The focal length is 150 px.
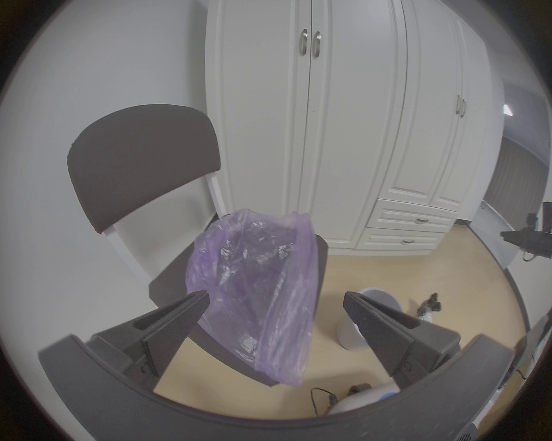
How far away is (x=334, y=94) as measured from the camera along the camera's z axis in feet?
1.379

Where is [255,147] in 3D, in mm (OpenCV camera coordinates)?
(-82, -303, 572)

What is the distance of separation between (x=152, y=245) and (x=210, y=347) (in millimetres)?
545

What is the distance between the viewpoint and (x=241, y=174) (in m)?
0.650

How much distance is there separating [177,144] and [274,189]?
455mm

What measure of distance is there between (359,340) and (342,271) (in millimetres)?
480

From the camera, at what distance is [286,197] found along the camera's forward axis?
2.308ft

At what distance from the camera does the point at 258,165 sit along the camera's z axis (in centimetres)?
61.8

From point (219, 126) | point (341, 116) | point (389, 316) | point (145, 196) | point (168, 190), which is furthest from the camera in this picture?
point (219, 126)

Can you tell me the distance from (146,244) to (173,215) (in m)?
0.210

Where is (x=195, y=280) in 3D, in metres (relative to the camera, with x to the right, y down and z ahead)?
(-0.137, 0.101, 0.224)

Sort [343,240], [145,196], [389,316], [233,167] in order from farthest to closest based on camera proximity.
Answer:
[343,240]
[233,167]
[145,196]
[389,316]

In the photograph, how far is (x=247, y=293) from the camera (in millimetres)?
256

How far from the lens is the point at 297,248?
0.289m

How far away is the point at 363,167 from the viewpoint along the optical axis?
577mm

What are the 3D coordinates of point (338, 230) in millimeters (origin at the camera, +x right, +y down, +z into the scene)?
(351, 50, 798)

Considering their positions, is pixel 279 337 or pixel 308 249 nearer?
pixel 279 337

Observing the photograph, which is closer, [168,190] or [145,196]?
[145,196]

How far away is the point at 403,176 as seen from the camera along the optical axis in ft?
1.866

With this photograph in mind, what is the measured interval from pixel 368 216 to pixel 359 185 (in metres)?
0.198

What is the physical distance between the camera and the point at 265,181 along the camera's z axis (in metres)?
0.661

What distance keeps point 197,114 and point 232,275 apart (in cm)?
41.5

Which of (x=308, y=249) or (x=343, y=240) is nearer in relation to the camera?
(x=308, y=249)
